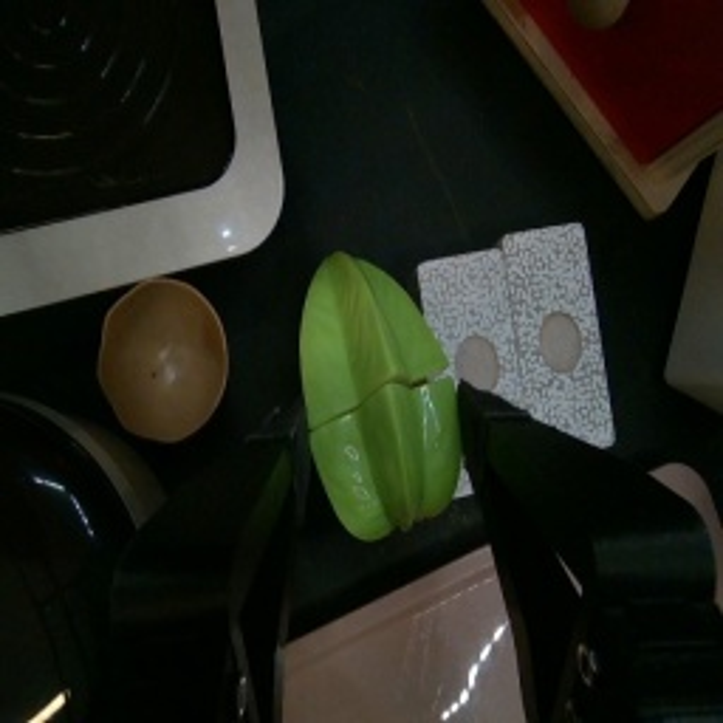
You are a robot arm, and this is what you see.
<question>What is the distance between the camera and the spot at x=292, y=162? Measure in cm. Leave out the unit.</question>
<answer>20.1</answer>
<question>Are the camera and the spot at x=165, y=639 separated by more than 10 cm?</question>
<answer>nope</answer>
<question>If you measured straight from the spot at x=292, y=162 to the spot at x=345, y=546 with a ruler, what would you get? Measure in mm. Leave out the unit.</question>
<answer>131</answer>
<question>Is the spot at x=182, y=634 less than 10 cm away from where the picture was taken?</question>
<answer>yep</answer>
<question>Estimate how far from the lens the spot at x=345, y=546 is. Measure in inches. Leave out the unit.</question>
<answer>7.6</answer>
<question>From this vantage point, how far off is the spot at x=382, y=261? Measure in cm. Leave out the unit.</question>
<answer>20.2</answer>
